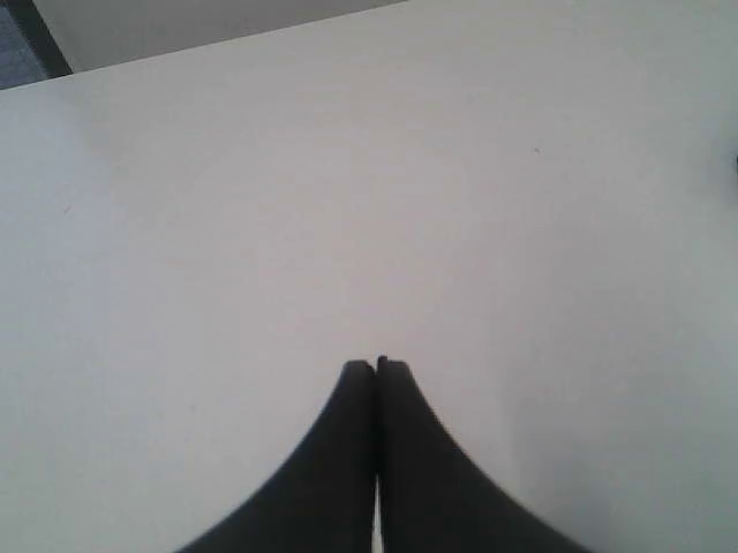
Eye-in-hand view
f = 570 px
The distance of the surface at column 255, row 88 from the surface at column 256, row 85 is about 0.3 centimetres.
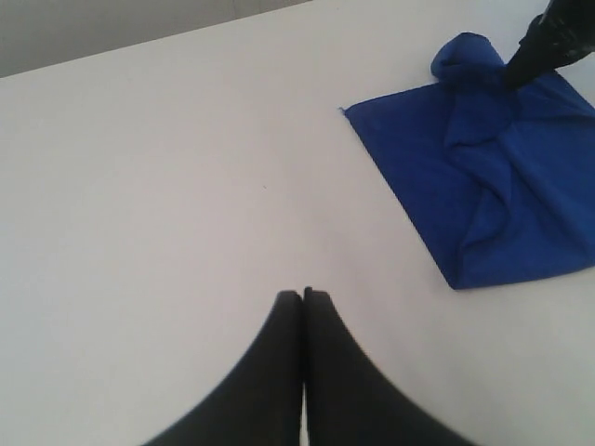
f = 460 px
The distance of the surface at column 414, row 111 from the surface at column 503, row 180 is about 14.5 centimetres.
